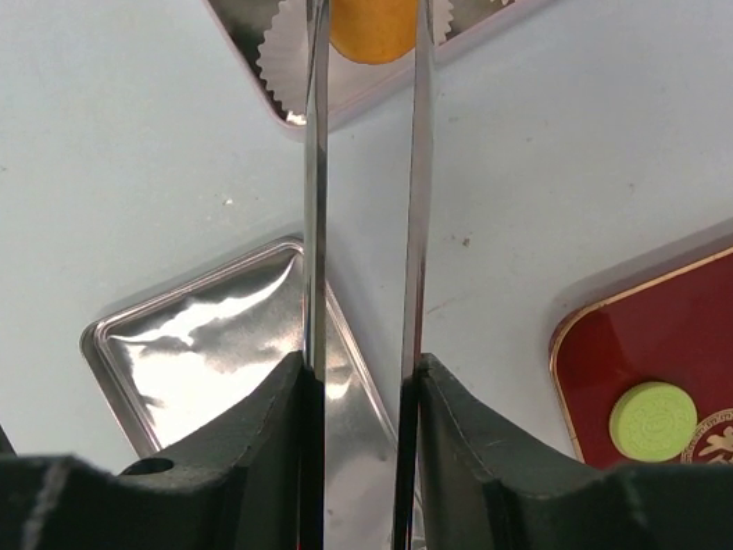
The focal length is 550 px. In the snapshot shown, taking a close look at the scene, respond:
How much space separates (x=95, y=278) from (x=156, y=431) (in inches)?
3.19

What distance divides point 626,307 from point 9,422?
316 mm

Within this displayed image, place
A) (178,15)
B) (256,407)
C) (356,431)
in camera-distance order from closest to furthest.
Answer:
1. (256,407)
2. (178,15)
3. (356,431)

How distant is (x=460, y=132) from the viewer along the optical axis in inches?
10.23

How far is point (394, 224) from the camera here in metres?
0.264

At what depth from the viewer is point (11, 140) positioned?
0.806ft

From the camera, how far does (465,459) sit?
3.02 inches

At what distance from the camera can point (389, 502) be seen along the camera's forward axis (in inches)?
11.17

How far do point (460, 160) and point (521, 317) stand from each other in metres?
0.085

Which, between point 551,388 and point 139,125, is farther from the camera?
point 551,388

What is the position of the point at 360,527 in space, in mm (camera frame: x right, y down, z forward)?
(-3, 135, 284)

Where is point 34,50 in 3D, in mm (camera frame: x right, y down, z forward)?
(-146, -99, 241)

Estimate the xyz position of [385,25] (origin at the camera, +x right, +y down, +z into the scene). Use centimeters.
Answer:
(0.6, -8.3, 18.3)

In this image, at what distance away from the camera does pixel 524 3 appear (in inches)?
9.10

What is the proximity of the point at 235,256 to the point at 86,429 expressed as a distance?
0.117m

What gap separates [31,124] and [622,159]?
278 millimetres

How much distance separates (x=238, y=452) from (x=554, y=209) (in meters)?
0.227

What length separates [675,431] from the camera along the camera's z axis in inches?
11.00

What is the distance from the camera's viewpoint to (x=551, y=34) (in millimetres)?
256

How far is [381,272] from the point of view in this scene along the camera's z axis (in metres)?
0.267

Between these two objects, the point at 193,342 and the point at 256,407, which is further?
the point at 193,342

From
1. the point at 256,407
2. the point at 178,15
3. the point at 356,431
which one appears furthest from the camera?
the point at 356,431

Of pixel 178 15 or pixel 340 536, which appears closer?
pixel 178 15
